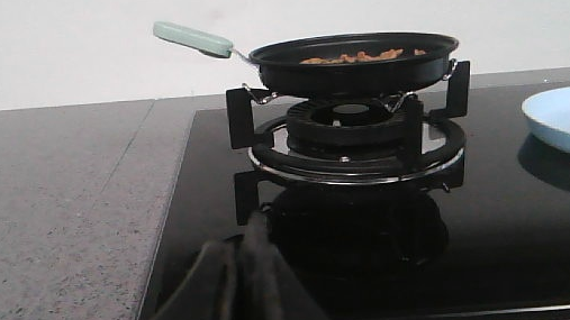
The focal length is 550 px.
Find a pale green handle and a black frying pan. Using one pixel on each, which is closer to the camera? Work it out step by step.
Pale green handle: at (216, 46), depth ≈ 43.3 cm
Black frying pan: at (408, 72), depth ≈ 38.3 cm
Depths: 38.3 < 43.3
Closer to the camera: black frying pan
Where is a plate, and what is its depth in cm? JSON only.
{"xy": [566, 117], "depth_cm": 47.9}
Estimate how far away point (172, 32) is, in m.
0.429
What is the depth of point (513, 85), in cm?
63.5
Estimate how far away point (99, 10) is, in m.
0.695
